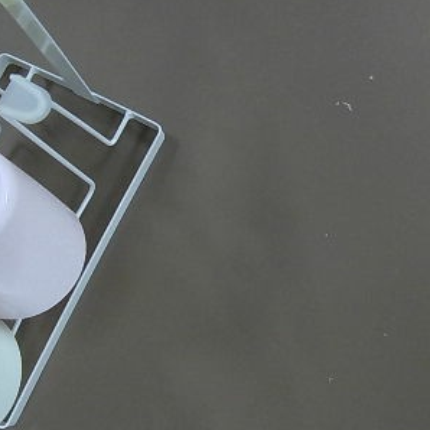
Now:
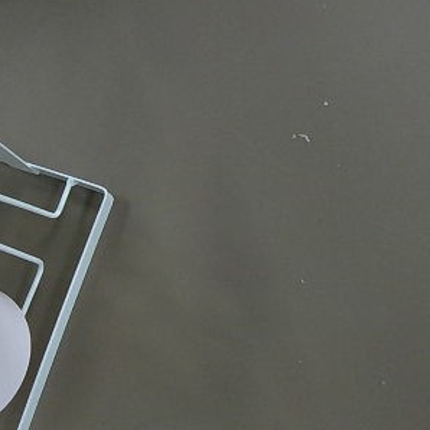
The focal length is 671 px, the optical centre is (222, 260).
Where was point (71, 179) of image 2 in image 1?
[129, 113]
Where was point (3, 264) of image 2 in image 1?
[57, 181]
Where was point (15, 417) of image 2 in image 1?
[53, 318]
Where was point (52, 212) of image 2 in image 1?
[109, 140]
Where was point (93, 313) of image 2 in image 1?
[132, 237]
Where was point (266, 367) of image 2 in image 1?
[283, 306]
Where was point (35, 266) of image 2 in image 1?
[87, 186]
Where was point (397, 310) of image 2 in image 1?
[407, 273]
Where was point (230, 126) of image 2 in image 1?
[280, 85]
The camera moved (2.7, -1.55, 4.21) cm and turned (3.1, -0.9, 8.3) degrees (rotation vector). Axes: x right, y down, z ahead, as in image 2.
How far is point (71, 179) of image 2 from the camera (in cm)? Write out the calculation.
Same point in image 1: (129, 113)
Lens distortion: small
Without the rotation = (129, 113) rotated by (-3.1, 0.9, -8.3) degrees = (123, 165)
Parallax in x = 123 − 71 = 52 px
Pixels from centre = 123 − 222 = -99 px
Depth = (focal length × move right − pixels from centre × move ahead) ÷ parallax = (671 × 2.7 − (-99) × 4.21) ÷ 52 = (1811.7 − (-416.79)) ÷ 52 = 2228.49 ÷ 52 = 42.9 cm
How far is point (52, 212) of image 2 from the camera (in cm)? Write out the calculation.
Same point in image 1: (109, 140)
Lens distortion: small
Without the rotation = (109, 140) rotated by (-3.1, 0.9, -8.3) degrees = (107, 194)
Parallax in x = 107 − 52 = 55 px
Pixels from centre = 107 − 222 = -115 px
Depth = (focal length × move right − pixels from centre × move ahead) ÷ parallax = (671 × 2.7 − (-115) × 4.21) ÷ 55 = (1811.7 − (-484.15)) ÷ 55 = 2295.85 ÷ 55 = 41.7 cm
